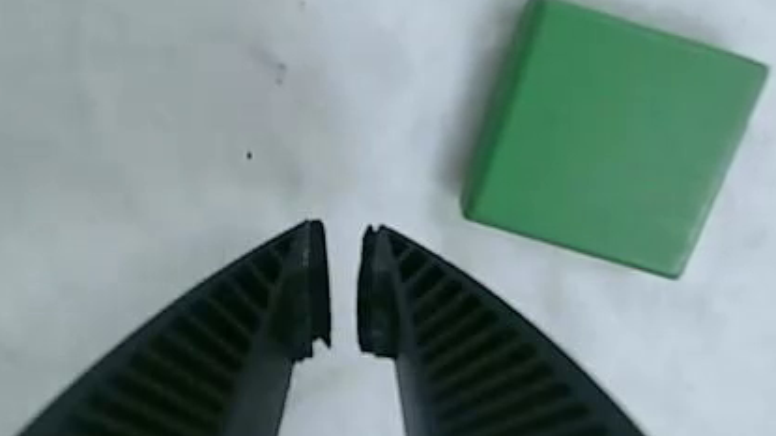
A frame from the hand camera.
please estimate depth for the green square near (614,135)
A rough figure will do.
That's 13 centimeters.

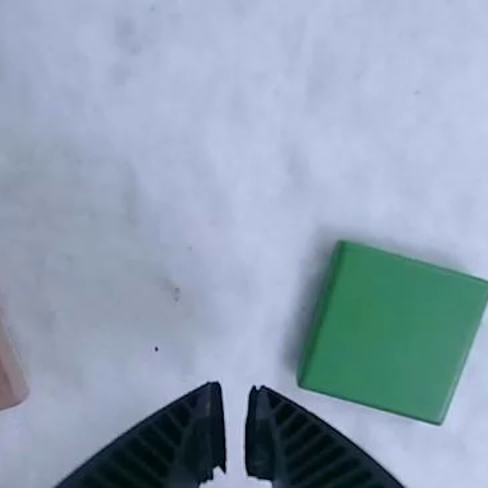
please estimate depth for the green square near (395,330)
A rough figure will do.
That's 14 centimeters.

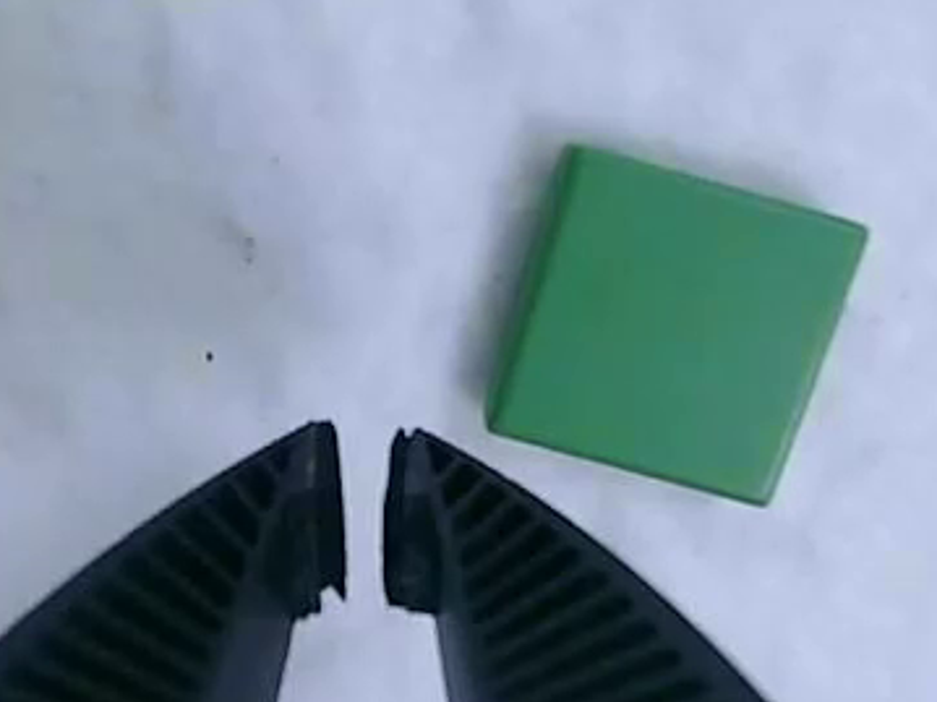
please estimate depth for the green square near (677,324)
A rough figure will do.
That's 14 centimeters.

